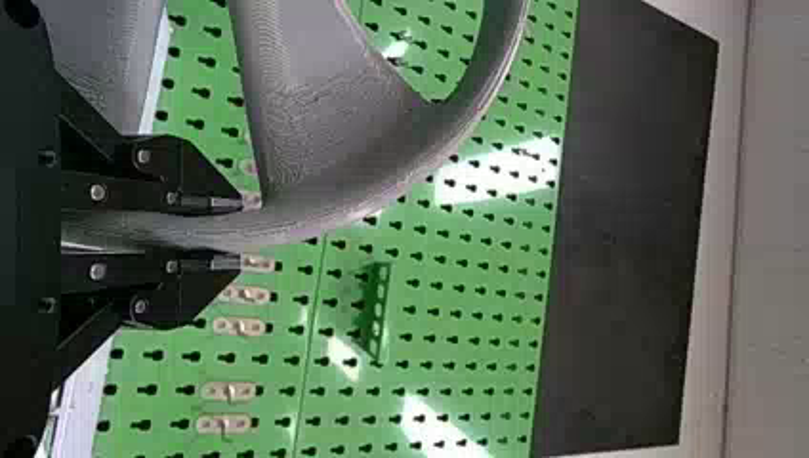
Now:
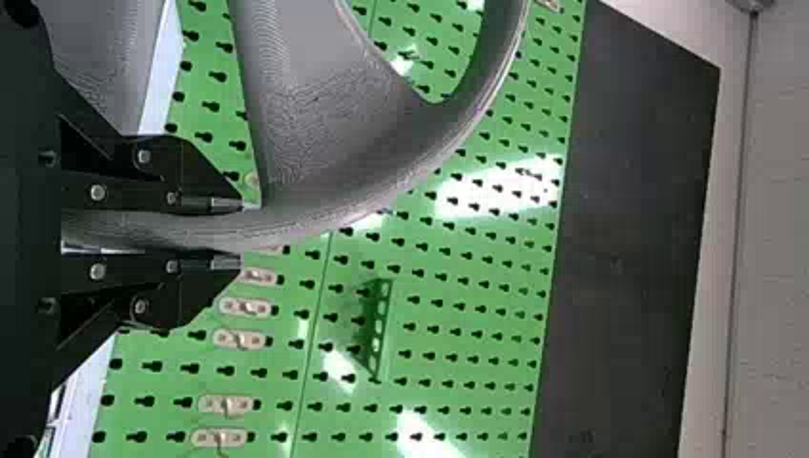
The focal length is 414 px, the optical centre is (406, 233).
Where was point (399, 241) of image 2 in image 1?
[397, 224]
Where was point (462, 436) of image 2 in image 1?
[465, 416]
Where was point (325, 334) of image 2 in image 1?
[325, 320]
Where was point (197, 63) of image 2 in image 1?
[185, 49]
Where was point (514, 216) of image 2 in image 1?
[512, 197]
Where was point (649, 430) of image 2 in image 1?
[651, 407]
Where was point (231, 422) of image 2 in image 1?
[235, 409]
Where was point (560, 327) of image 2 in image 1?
[560, 307]
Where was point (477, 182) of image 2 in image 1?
[474, 163]
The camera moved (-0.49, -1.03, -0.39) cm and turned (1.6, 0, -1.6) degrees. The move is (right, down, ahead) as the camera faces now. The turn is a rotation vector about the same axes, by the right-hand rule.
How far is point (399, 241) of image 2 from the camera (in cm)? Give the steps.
In image 1: (397, 224)
Lens distortion: small
Without the rotation = (397, 224) rotated by (-1.6, 0, 1.6) degrees = (397, 235)
Disparity in y = 235 - 241 = -6 px, too small to triangulate
Estimated depth ≈ 78.0 cm
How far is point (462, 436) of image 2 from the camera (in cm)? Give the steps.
In image 1: (465, 416)
Lens distortion: small
Without the rotation = (465, 416) rotated by (-1.6, 0, 1.6) degrees = (460, 432)
Disparity in y = 432 - 436 = -4 px, too small to triangulate
Estimated depth ≈ 81.2 cm
